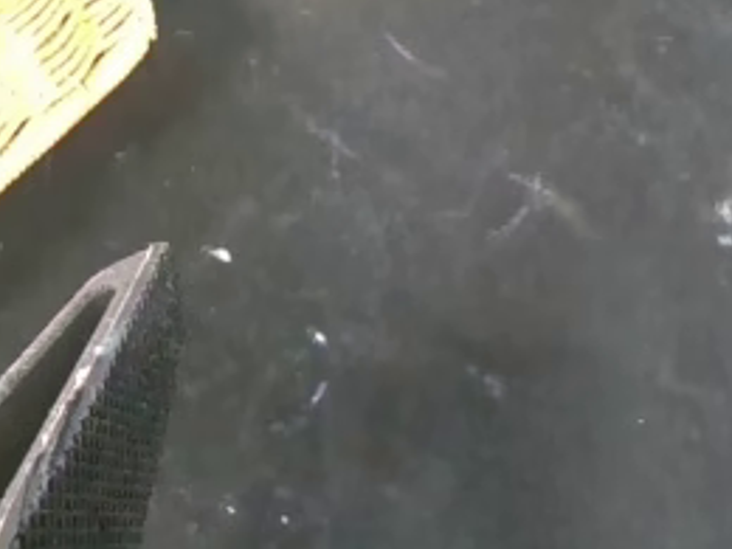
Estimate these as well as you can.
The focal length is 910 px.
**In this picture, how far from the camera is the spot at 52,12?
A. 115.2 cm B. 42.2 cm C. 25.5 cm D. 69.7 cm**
C. 25.5 cm

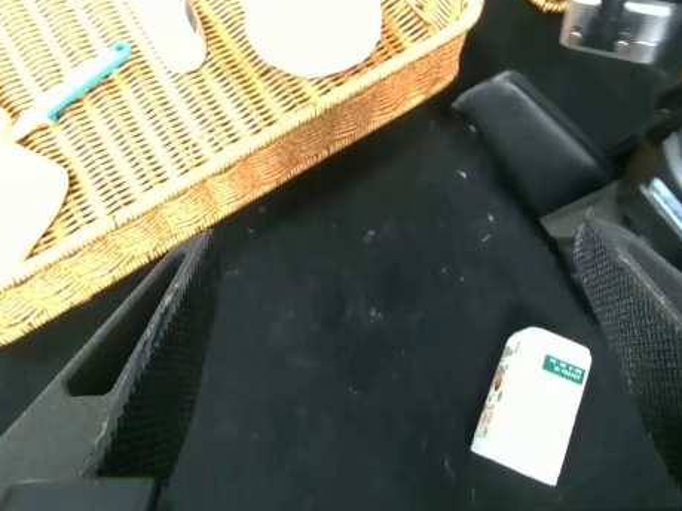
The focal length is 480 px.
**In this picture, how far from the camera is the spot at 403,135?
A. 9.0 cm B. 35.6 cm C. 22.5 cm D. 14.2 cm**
B. 35.6 cm

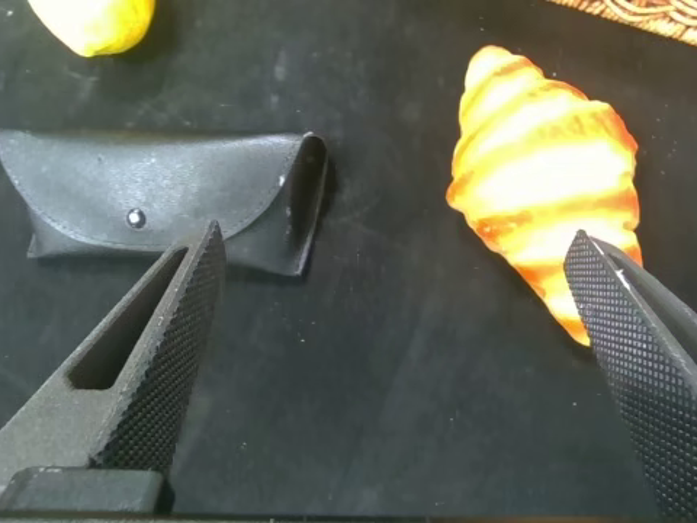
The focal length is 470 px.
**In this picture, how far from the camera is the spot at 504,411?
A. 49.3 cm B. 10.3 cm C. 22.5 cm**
C. 22.5 cm

